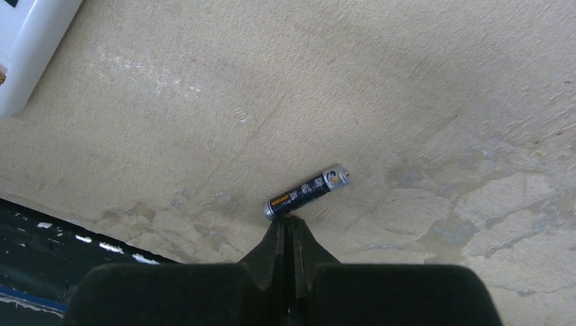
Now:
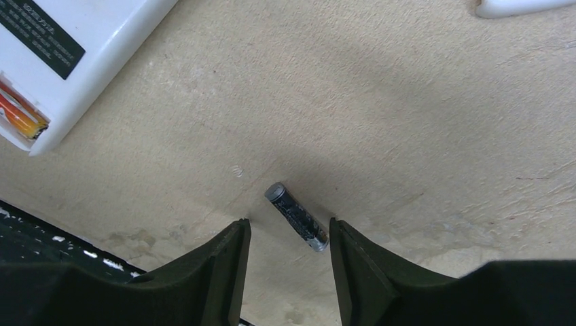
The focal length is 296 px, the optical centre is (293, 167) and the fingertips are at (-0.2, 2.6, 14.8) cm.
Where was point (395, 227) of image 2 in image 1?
[427, 161]
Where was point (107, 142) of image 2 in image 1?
[84, 99]
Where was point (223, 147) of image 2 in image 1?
[220, 86]
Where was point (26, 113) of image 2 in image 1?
out of view
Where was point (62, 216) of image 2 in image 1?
[44, 198]
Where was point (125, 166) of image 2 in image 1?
[108, 125]
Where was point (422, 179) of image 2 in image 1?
[455, 97]
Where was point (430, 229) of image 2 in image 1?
[466, 158]
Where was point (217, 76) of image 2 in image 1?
out of view
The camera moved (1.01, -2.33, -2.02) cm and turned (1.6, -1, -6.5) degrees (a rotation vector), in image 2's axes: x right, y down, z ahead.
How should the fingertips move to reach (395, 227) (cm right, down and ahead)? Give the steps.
Match in image 1: (427, 161)
Lens distortion: small
With the camera's turn undone = (427, 161) rotated by (-1.6, 1, 6.5) degrees = (433, 185)
Parallax in y = 185 − 227 = -42 px
Pixels from centre = 185 − 167 = 18 px
Depth = (focal length × move down − pixels from centre × move ahead) ÷ parallax = (296 × (-2.33) − 18 × (-2.02)) ÷ (-42) = (-689.68 − (-36.36)) ÷ (-42) = -653.32 ÷ (-42) = 15.6 cm
Right of the camera = (x − centre x) × depth ÷ focal length = (395 − 293) × 15.6 ÷ 296 = 5.4 cm
Down from the camera = (y − centre y) × depth ÷ focal length = (227 − 167) × 15.6 ÷ 296 = 3.2 cm
From the fingertips = (right, down, depth) − fingertips = (5.4, 3.2, 15.6) − (-0.2, 2.6, 14.8) = (5.6, 0.6, 0.8) cm
Would closing now pinch that exact spot? no
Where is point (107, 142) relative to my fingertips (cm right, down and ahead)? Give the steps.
Match in image 1: (84, 99)
Lens distortion: small
With the camera's turn undone = (84, 99) rotated by (-1.6, 1, 6.5) degrees = (101, 86)
Parallax in y = 86 − 142 = -56 px
Pixels from centre = 86 − 167 = -81 px
Depth = (focal length × move down − pixels from centre × move ahead) ÷ parallax = (296 × (-2.33) − (-81) × (-2.02)) ÷ (-56) = (-689.68 − 163.62) ÷ (-56) = -853.3 ÷ (-56) = 15.2 cm
Right of the camera ≈ -9.7 cm
Down from the camera ≈ -1.2 cm
From the fingertips = (right, down, depth) − fingertips = (-9.7, -1.2, 15.2) − (-0.2, 2.6, 14.8) = (-9.5, -3.8, 0.4) cm
Would closing now pinch that exact spot? no
